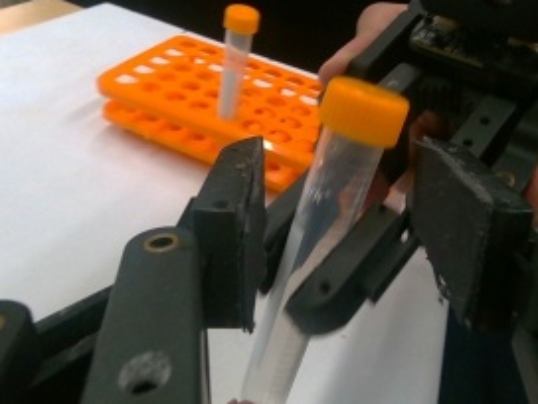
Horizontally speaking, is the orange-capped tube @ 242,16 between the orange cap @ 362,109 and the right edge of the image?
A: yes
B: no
B
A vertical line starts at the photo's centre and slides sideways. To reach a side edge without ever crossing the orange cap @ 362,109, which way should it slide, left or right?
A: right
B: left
B
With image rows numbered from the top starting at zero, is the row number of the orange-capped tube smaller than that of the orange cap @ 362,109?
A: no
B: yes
B
